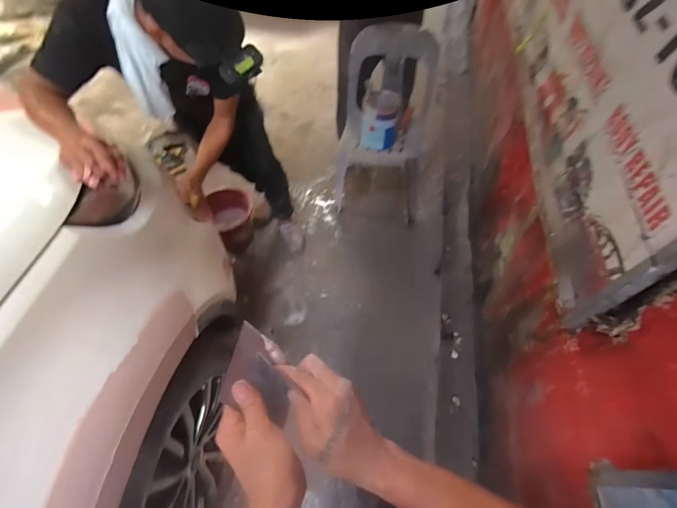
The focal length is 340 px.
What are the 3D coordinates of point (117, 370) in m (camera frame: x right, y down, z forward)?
(-0.397, 0.209, 0.613)

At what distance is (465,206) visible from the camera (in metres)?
2.037

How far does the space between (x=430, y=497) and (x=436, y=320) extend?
3.956 feet

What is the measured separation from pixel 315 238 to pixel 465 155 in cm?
124.6

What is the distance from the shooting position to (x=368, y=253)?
1.705 meters

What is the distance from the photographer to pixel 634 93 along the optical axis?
2.171ft

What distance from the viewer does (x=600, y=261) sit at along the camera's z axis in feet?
2.325

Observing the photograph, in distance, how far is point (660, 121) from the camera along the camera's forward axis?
598 mm

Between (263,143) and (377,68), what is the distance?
2.054 ft

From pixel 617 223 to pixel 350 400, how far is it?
0.658 meters

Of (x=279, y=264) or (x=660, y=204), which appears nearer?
(x=660, y=204)

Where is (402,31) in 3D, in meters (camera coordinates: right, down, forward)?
(0.269, -0.929, 1.430)

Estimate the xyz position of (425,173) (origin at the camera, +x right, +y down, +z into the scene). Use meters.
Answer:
(0.480, -0.444, 1.886)

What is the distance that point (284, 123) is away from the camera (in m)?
2.202

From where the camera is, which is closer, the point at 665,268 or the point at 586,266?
the point at 665,268

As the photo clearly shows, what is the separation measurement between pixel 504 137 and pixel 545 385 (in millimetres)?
1133

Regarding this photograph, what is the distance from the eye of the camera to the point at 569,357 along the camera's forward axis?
3.093ft

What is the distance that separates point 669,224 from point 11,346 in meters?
1.049

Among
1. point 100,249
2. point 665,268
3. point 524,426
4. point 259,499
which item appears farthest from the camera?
point 524,426

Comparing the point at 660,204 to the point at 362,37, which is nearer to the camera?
the point at 660,204

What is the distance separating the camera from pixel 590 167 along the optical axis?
0.776 meters

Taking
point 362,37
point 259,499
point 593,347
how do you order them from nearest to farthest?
point 259,499
point 593,347
point 362,37

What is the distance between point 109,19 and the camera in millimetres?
756
